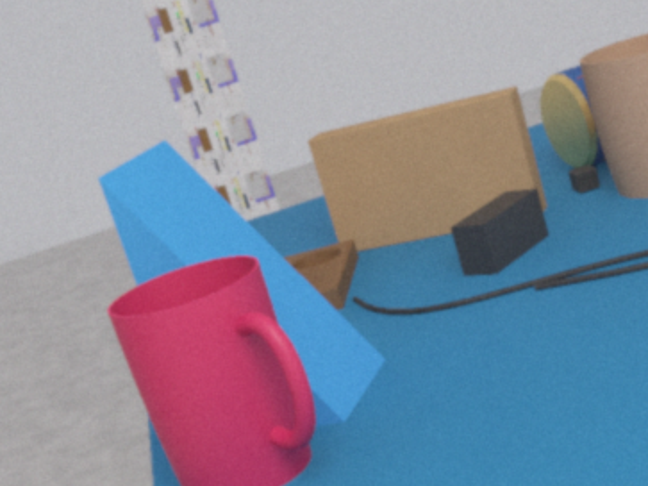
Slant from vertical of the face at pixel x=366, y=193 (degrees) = 0
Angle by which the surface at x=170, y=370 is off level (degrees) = 89
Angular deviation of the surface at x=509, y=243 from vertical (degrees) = 0
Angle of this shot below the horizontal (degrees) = 13
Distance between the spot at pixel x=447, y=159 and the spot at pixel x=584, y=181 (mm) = 113
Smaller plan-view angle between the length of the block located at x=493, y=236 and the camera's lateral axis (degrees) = 50
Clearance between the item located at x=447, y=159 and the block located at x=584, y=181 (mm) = 29
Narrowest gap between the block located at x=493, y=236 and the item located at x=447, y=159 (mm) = 46
